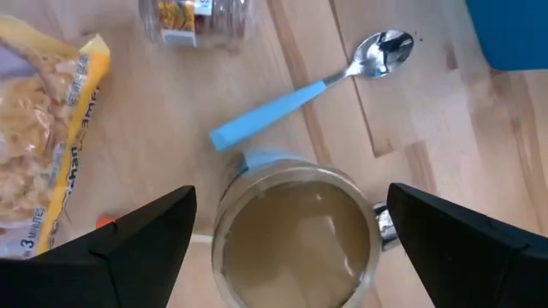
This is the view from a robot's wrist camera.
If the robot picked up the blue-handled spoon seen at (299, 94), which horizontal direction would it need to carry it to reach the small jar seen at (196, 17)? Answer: Left.
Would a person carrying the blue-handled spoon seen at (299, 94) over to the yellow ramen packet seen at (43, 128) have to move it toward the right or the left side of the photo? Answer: Left.
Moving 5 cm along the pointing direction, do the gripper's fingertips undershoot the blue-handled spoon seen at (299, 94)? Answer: Yes.
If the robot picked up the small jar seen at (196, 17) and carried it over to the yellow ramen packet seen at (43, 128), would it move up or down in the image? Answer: Down.
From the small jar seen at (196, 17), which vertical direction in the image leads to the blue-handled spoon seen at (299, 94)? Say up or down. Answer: Down.
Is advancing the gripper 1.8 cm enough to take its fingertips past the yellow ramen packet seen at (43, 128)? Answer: No.
